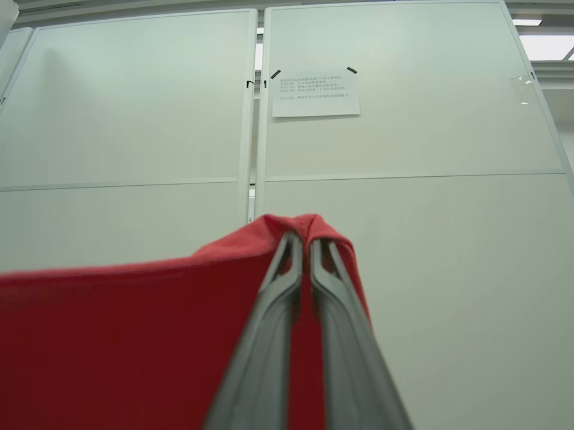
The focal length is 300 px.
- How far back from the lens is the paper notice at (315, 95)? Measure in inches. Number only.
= 41.7
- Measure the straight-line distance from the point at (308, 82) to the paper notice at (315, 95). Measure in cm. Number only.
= 6.4
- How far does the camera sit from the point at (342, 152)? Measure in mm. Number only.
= 974
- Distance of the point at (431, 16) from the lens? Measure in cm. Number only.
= 115.7
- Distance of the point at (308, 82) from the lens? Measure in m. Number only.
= 1.080
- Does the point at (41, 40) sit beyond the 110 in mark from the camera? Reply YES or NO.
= NO
